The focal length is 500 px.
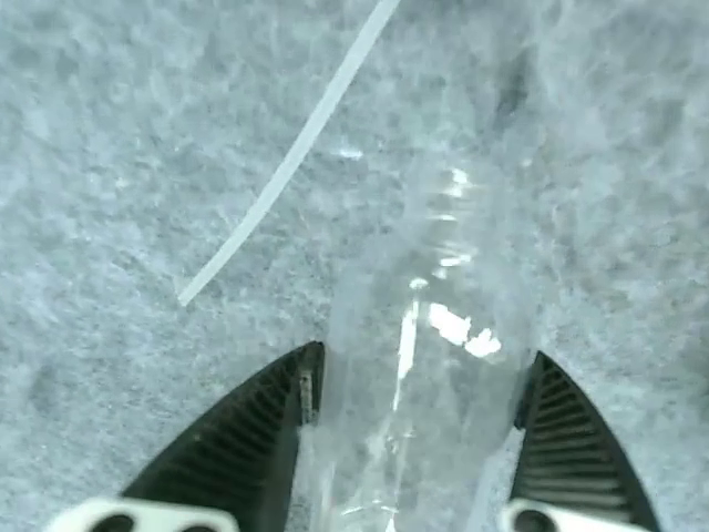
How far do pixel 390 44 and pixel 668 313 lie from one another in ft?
0.298

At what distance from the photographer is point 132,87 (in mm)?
105

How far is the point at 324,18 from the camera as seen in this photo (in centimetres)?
9.9

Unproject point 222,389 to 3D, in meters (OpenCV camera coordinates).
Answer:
(-0.039, 0.033, 0.136)

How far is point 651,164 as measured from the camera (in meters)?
0.108

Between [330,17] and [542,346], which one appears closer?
[330,17]

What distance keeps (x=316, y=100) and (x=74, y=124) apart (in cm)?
5.3

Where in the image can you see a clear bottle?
(449, 278)

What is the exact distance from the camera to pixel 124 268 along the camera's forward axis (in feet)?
0.400

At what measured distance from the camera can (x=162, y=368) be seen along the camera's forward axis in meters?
0.133

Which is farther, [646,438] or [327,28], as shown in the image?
[646,438]

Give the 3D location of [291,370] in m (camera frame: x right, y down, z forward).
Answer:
(-0.017, 0.024, 0.113)

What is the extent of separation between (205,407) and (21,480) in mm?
68

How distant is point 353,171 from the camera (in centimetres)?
11.1

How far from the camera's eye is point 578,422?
97 millimetres

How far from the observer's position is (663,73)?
0.100 m

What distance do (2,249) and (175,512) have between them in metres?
0.087

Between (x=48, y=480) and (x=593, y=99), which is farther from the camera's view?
(x=48, y=480)
